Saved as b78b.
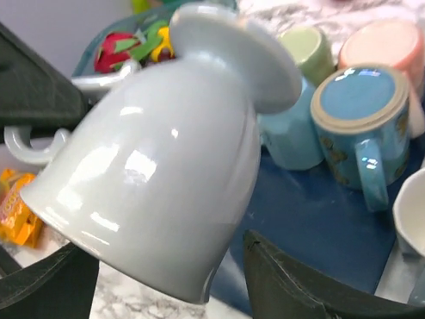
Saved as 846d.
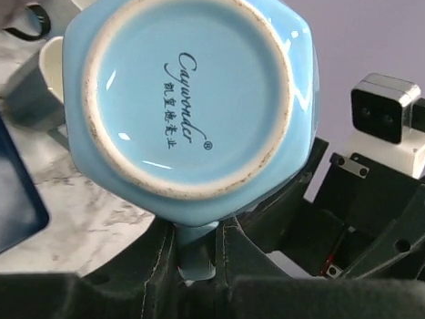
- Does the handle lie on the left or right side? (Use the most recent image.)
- Left
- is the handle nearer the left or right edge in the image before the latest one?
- Right
